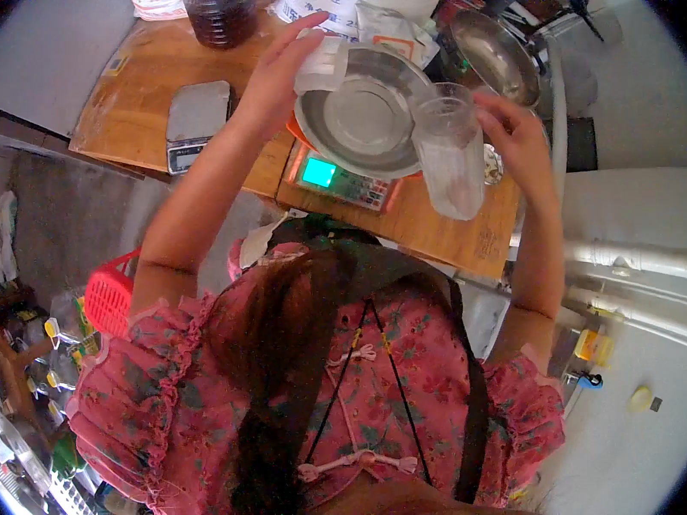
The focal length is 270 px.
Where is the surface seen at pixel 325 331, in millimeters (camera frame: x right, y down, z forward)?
(-14, 57, 202)

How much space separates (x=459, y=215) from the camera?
1.258 feet

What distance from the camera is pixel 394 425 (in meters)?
0.165

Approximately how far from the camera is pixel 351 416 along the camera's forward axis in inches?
6.49

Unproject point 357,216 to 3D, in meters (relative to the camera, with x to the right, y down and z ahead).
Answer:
(0.032, -0.093, 0.605)

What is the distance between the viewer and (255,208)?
1306mm

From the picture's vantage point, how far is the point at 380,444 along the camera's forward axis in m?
0.151

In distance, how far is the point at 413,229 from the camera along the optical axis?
2.137 feet

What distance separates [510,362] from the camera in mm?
208

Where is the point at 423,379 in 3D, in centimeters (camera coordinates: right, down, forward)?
(7.0, 10.6, 20.8)

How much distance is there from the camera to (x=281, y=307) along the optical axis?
192mm

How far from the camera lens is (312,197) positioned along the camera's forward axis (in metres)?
0.577
